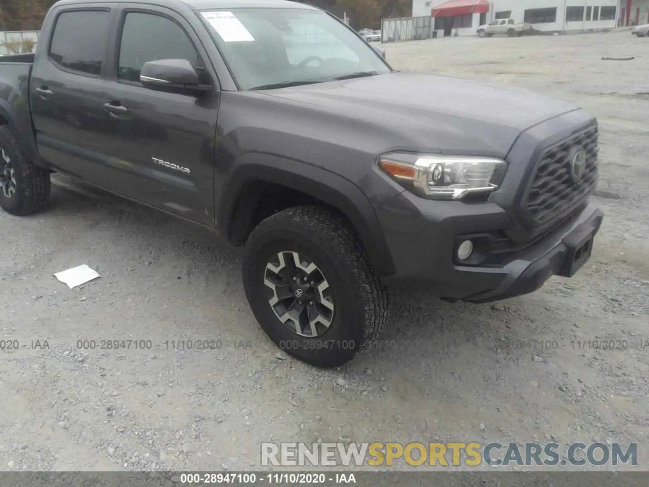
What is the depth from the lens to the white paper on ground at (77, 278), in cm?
396.9
